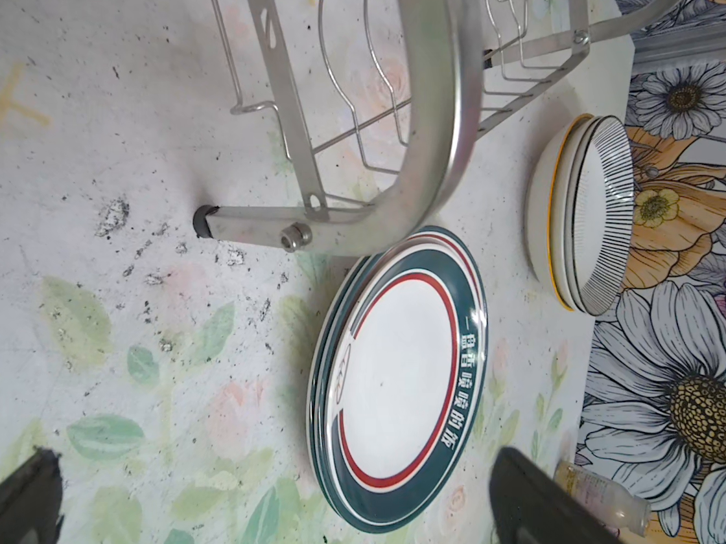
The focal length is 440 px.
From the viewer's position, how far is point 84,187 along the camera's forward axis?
16.6 cm

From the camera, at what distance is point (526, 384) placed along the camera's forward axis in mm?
571

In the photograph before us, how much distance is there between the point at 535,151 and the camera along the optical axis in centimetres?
52.1

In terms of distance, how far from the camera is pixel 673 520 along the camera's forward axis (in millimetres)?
739

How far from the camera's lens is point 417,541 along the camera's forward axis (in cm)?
41.8

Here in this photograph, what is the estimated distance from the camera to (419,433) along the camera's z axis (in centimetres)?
36.3

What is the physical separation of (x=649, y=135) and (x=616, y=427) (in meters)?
0.440

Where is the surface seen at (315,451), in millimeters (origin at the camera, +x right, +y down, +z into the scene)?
(-30, 96, 261)

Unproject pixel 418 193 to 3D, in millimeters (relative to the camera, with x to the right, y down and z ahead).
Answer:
(13, -19, 112)

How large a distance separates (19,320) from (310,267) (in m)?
0.160

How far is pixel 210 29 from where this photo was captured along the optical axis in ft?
0.660

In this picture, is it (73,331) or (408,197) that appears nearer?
(408,197)

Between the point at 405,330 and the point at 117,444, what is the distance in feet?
0.682

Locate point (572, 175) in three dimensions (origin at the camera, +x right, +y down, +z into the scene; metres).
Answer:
(0.193, -0.089, 0.457)

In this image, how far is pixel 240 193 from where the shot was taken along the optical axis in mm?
228

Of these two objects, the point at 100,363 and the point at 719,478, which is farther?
the point at 719,478

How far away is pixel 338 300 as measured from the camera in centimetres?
26.2

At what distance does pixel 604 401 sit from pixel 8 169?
85.7 cm

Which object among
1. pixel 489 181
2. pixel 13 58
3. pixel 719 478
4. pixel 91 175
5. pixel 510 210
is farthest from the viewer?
pixel 719 478

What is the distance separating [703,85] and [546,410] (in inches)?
21.36

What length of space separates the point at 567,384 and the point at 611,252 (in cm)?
18.5

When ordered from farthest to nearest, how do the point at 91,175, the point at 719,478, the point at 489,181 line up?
the point at 719,478, the point at 489,181, the point at 91,175

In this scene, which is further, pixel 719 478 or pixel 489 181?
pixel 719 478
